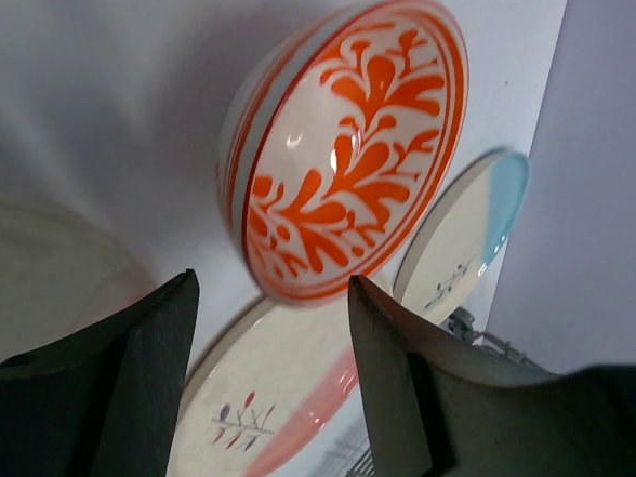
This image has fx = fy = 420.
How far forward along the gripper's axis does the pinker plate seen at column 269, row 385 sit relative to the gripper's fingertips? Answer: Roughly 22 millimetres.
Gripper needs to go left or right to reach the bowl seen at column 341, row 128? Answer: Right.
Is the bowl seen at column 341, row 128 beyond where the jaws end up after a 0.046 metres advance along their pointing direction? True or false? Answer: True.
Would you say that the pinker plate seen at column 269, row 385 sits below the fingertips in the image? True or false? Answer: True.
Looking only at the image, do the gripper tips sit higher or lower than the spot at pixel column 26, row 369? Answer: Higher.
